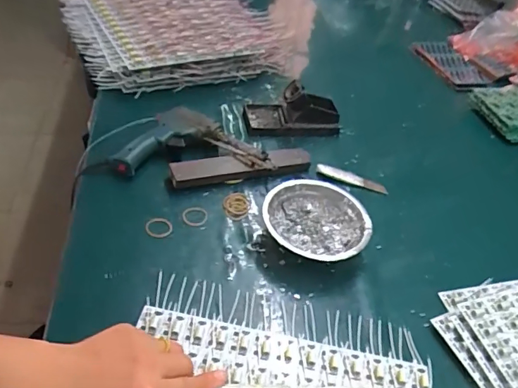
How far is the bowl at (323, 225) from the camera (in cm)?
56.8
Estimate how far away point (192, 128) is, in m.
0.64
